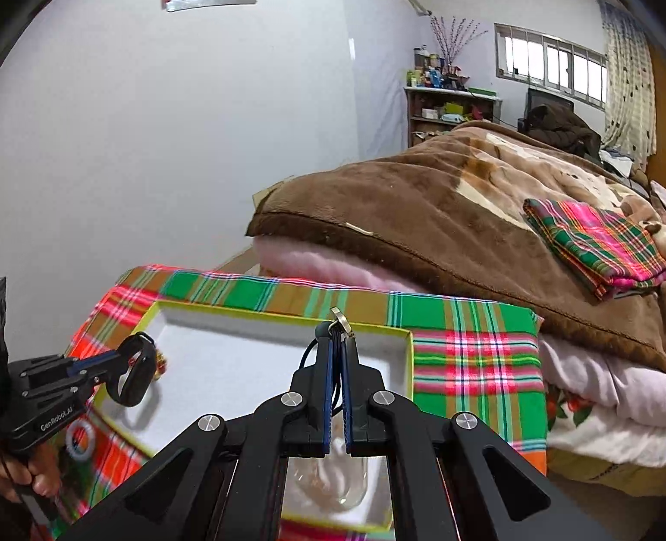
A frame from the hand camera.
<question>Estimate how far from the lens the spot at pixel (202, 73) is. (Unit: inches)</question>
<answer>25.8 in</answer>
<question>50 in — is the spot at pixel (180, 175) closer than that to the camera? (Y/N)</question>
<answer>Y</answer>
<question>Range to the spot at pixel (341, 60) in inches?</question>
<answer>43.4 in</answer>
<question>What distance is the spot at pixel (168, 365) from the camera at in inches?</question>
<answer>8.8 in</answer>
